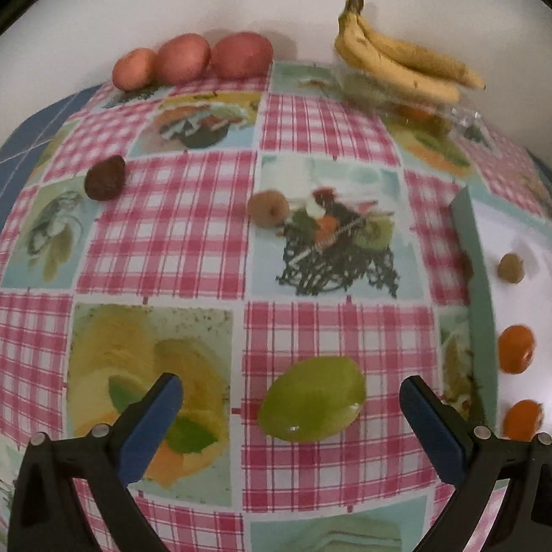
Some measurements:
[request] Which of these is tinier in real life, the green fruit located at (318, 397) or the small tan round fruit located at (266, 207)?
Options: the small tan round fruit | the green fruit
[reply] the small tan round fruit
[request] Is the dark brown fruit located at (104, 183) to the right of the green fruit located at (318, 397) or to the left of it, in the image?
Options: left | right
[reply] left
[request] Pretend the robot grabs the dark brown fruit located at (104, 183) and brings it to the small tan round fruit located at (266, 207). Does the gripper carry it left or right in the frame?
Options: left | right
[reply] right
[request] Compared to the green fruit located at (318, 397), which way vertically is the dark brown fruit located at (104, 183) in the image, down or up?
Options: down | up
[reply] up
